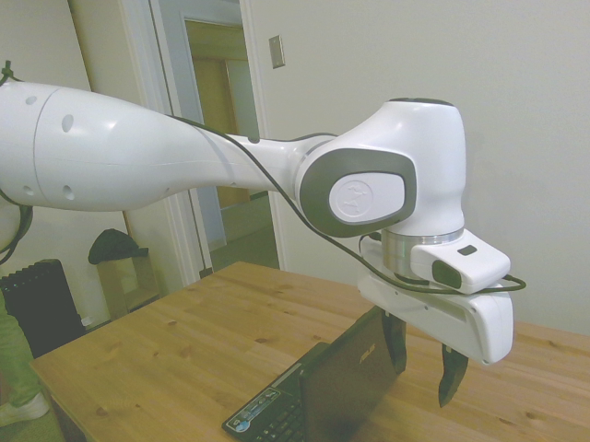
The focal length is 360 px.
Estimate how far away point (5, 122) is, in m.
0.27
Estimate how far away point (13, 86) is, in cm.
29.0
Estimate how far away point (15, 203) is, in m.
0.32
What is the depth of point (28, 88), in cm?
28.9
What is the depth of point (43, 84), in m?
0.30
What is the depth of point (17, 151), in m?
0.28
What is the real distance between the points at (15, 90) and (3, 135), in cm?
4.1
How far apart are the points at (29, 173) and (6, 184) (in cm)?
2.5
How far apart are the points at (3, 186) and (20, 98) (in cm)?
7.2
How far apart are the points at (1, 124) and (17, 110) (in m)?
0.02
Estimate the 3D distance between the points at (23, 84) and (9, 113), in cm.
3.6
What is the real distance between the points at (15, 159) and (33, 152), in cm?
1.4
